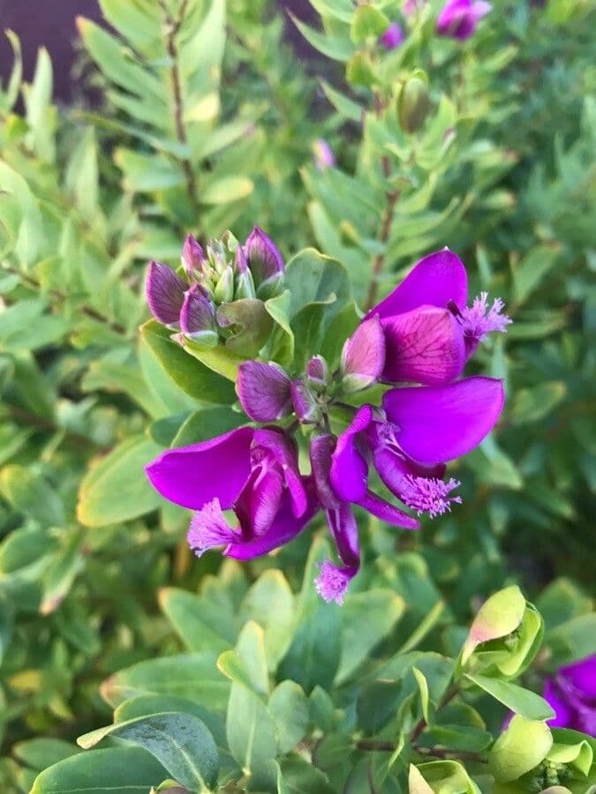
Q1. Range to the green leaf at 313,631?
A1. 19.5 centimeters

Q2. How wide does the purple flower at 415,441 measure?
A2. 1.8 centimeters

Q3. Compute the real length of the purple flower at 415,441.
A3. 2.7 centimeters

